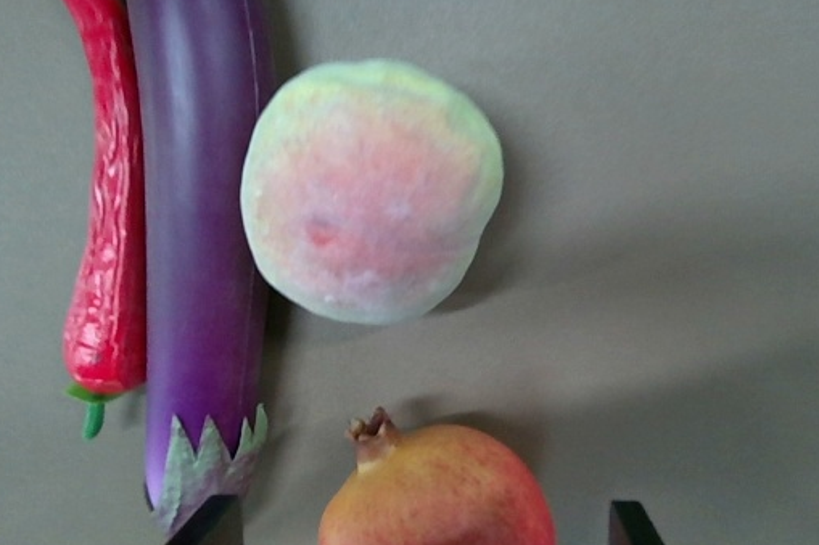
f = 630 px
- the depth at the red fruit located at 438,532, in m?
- I'd say 0.18 metres.
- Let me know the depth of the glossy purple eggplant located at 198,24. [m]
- Approximately 0.18 metres.
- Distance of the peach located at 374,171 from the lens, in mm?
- Around 154 millimetres.
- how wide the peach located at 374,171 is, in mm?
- It's about 67 millimetres across.
